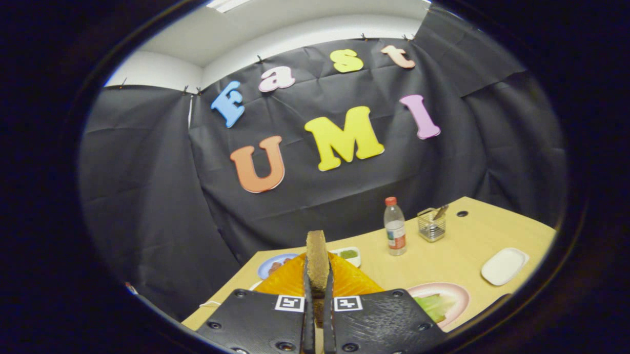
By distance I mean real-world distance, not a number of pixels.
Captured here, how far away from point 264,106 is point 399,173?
0.889 meters

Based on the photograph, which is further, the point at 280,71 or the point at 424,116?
the point at 280,71

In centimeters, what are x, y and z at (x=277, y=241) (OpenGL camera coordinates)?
(-21.9, -41.4, -85.4)

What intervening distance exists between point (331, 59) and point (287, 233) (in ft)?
4.120

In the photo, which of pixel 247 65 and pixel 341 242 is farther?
pixel 247 65

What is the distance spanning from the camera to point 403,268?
361 millimetres

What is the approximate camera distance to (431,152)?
29.92 inches

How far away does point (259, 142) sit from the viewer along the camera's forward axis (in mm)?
886

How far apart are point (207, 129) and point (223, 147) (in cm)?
22.1

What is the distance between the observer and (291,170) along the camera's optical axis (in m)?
0.868

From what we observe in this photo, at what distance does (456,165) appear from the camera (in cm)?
72.5

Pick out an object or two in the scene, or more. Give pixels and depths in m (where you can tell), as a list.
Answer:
- pink-rimmed plate [455,292]
- clear holder [432,224]
- desk [453,257]
- blue plate [273,264]: 0.589 m
- orange toaster [350,281]
- small white dish [349,254]: 0.547 m

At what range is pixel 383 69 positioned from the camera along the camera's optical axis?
0.756 metres

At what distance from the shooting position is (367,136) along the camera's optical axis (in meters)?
0.820

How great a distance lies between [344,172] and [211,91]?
1.202m

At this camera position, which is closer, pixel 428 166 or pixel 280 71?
pixel 428 166

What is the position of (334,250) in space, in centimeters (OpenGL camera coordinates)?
(7.8, -34.5, -61.3)

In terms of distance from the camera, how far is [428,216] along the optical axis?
462 millimetres
